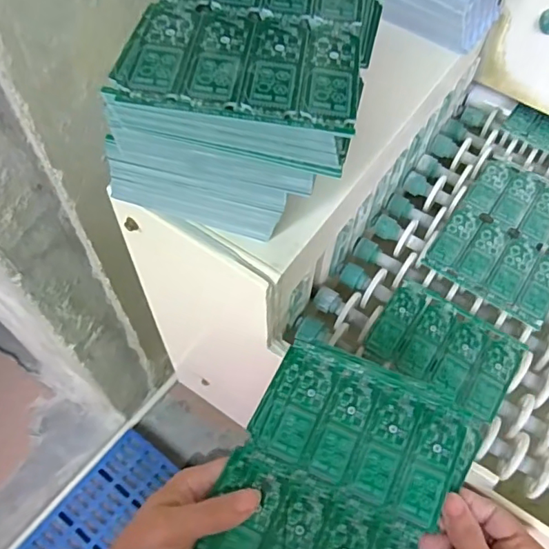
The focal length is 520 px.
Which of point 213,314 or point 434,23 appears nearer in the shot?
point 434,23

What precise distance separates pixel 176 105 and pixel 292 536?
0.260m

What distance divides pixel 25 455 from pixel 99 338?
24.06 inches

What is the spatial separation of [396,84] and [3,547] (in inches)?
53.88

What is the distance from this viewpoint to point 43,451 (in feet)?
4.515

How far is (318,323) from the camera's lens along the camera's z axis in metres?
0.456

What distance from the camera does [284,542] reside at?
31.7 centimetres

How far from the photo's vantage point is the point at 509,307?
456 millimetres

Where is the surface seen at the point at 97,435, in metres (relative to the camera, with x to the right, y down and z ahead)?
(-0.453, 0.416, 1.345)

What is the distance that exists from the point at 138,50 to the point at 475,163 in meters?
0.410

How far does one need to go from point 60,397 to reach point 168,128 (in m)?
1.330

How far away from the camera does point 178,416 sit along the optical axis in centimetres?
140.4

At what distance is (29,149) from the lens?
65.4 cm

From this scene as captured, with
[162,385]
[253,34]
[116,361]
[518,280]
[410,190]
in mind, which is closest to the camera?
[253,34]

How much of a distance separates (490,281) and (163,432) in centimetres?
113.2

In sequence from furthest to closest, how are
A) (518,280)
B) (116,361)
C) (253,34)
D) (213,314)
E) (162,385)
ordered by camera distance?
(162,385) > (116,361) > (213,314) > (518,280) > (253,34)

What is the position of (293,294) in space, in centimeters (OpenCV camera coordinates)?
(1.6, 1.6, 41.5)

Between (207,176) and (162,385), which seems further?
(162,385)

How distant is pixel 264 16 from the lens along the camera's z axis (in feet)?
0.992

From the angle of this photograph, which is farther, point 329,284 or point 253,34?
point 329,284

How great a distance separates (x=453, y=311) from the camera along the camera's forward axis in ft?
1.485

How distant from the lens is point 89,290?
91.4 cm

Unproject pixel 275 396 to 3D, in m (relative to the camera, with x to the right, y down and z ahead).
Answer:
(0.001, 0.087, 0.367)
